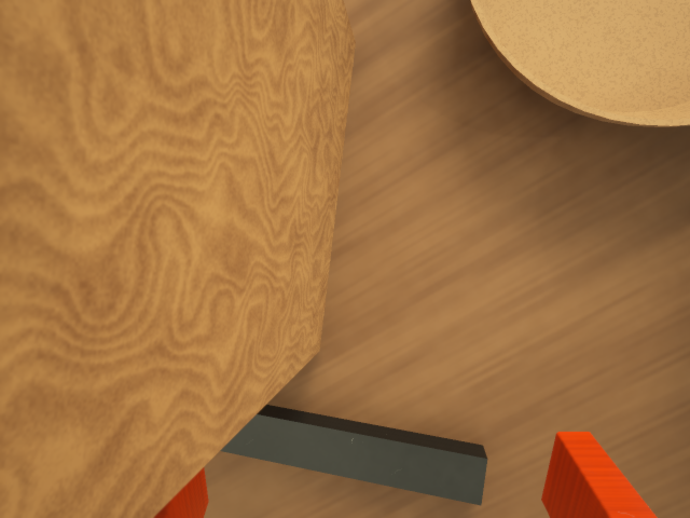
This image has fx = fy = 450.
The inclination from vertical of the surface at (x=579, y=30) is 90 degrees.
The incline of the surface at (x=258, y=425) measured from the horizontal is 0 degrees.
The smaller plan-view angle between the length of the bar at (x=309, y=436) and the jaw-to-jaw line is 7 degrees.
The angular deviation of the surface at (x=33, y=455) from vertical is 0 degrees.
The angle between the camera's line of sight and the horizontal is 81 degrees.
